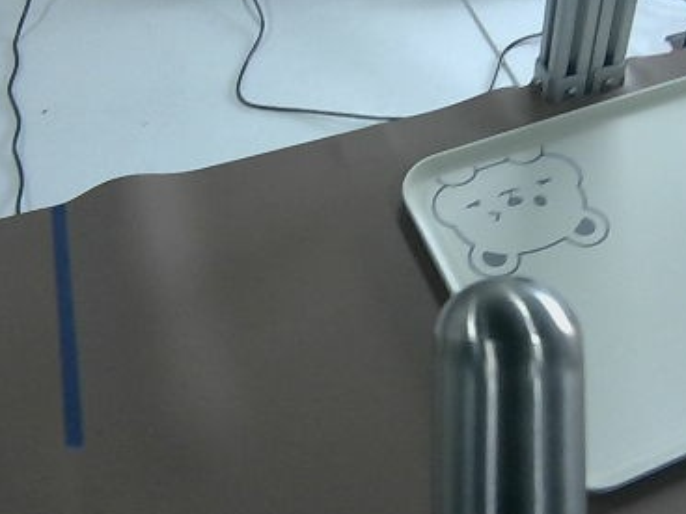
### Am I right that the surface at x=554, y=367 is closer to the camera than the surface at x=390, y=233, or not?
yes

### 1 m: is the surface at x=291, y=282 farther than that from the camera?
no

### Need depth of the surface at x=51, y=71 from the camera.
Estimated at 0.829 m.

